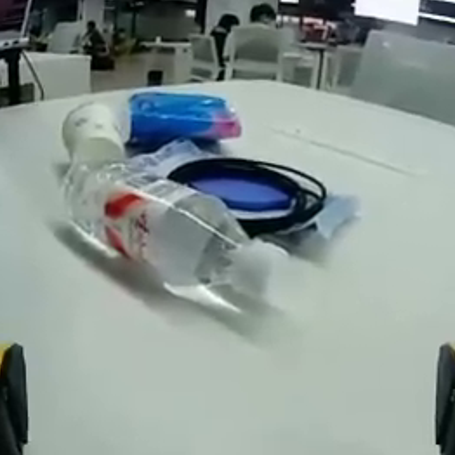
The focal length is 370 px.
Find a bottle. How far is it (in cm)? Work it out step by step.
Position in the image: (174, 228)
Endpoints: (148, 266), (189, 187)
Span in the image = √((189 - 148)² + (266 - 187)²) = 89 px
Physical span ≈ 5.4 cm
Distance from the camera = focal length × physical span / span in the image = 370 × 5.4 / 89 = 22.4 cm
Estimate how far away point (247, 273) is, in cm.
19.3
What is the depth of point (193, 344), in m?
0.184
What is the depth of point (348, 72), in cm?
235.2
